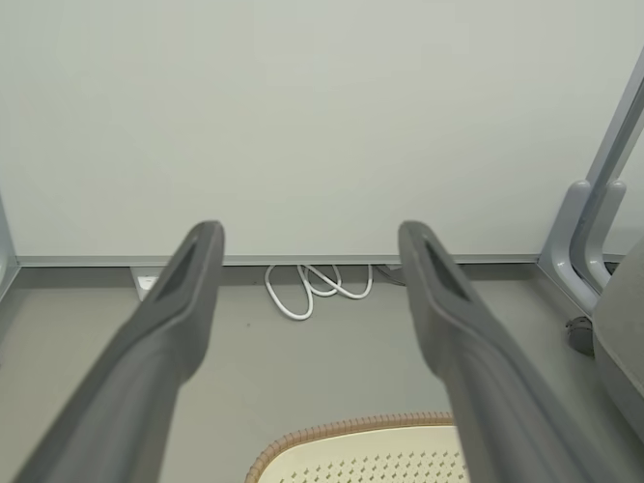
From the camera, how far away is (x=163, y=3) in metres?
0.546

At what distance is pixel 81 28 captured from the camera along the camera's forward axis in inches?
21.53

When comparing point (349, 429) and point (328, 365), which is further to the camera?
point (328, 365)

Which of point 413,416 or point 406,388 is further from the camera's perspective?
point 406,388

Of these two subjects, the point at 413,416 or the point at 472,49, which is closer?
the point at 413,416

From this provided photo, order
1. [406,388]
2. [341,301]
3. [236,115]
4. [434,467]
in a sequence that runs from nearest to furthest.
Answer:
[434,467]
[236,115]
[406,388]
[341,301]

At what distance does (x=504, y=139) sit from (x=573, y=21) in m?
0.192

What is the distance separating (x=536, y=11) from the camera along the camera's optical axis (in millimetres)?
626

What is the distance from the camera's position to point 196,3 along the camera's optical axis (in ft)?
1.809

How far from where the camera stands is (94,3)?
53.4 cm

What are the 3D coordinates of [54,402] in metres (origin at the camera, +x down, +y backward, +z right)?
(0.206, -0.619, -0.343)

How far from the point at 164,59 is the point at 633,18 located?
671mm

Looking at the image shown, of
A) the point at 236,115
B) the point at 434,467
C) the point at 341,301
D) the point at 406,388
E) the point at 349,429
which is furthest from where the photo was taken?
the point at 341,301

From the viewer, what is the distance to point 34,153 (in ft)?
2.061

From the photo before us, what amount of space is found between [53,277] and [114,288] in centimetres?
10.6

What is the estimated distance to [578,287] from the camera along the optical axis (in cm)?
84.0

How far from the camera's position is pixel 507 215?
83.2 centimetres

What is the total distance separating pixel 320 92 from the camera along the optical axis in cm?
64.3

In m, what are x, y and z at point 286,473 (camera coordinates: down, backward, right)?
(0.219, -0.463, -0.034)

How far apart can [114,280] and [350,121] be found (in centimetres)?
48.4

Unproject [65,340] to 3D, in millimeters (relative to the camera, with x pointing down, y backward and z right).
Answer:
(144, -702, -376)

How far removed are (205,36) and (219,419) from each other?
49.3 cm
